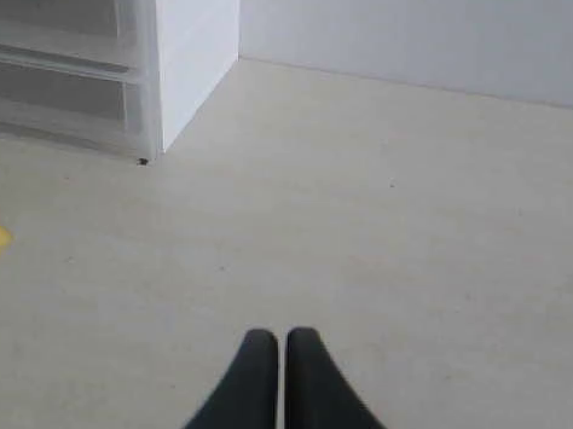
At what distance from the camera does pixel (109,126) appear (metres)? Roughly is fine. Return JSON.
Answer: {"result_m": 0.48}
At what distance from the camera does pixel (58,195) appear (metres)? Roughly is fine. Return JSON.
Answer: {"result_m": 0.44}
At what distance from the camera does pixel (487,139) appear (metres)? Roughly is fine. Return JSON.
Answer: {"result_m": 0.56}
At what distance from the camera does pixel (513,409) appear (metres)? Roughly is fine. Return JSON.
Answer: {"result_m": 0.32}
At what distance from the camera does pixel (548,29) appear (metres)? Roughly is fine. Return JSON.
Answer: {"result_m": 0.58}
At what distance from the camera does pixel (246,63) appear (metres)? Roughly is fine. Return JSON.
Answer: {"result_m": 0.66}
